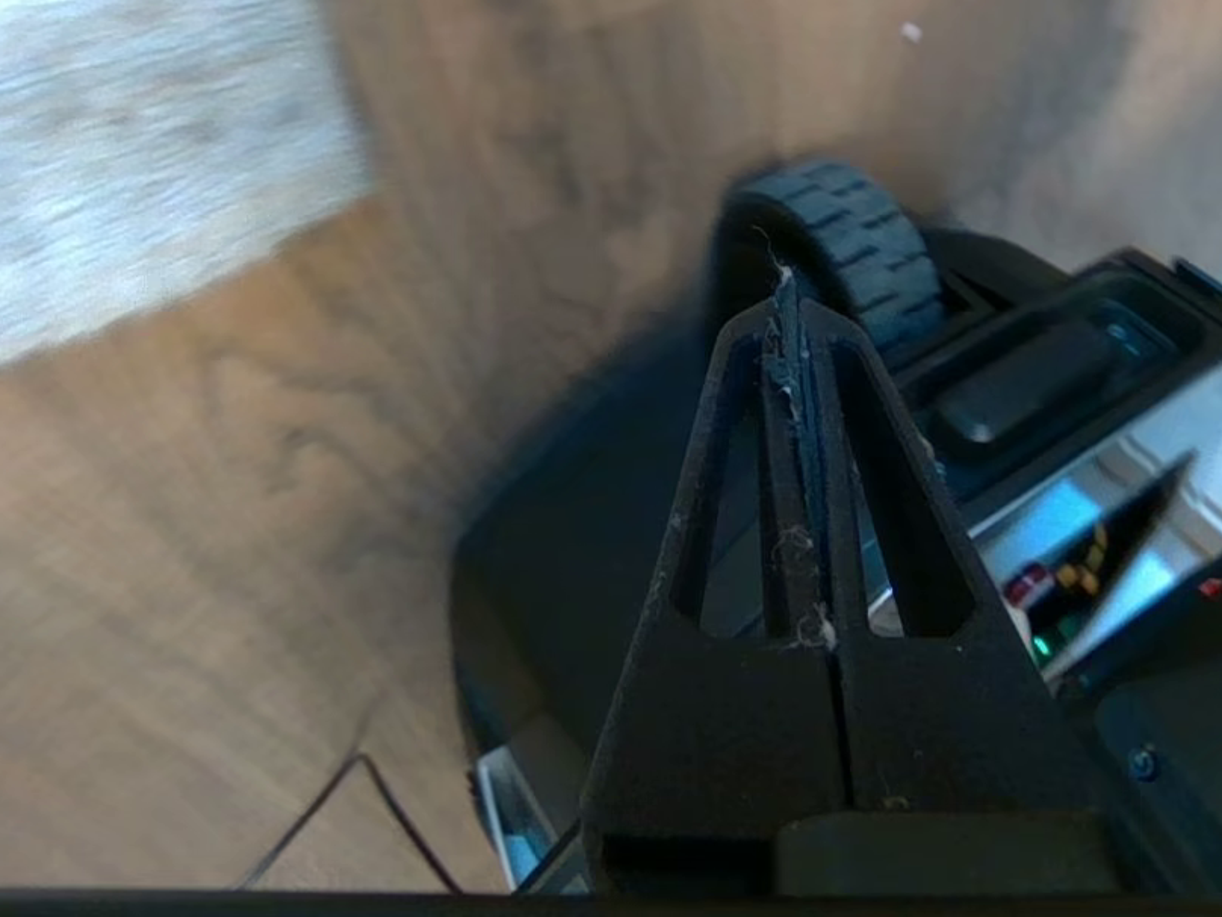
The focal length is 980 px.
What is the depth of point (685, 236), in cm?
57.4
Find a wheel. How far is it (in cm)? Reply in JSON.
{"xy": [808, 218], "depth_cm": 48.7}
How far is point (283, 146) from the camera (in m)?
0.369
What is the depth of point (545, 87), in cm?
44.4
